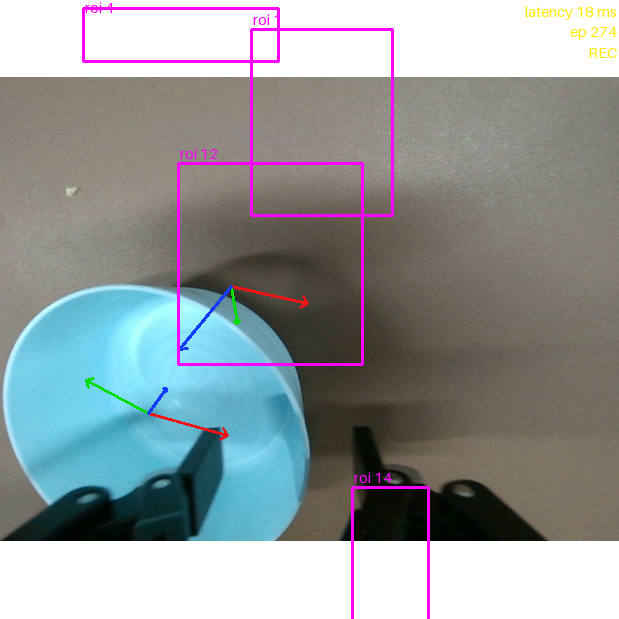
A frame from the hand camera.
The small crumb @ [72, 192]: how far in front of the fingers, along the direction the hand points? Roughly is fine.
0.01m
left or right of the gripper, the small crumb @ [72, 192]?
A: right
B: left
B: left
